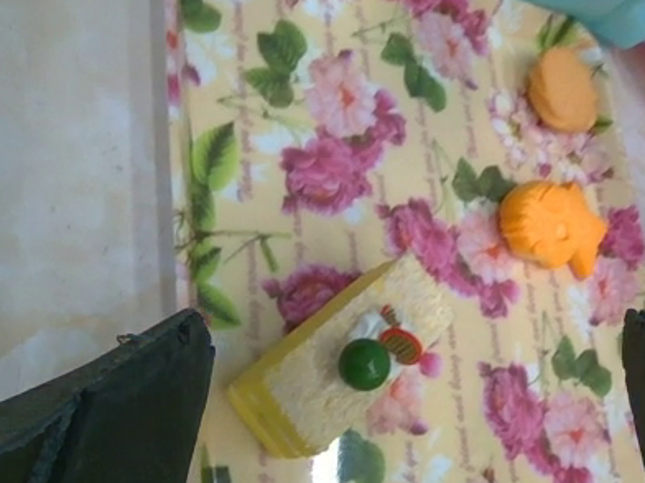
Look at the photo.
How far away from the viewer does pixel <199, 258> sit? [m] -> 0.226 m
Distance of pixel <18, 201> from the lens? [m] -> 0.211 m
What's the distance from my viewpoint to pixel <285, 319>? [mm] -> 232 mm
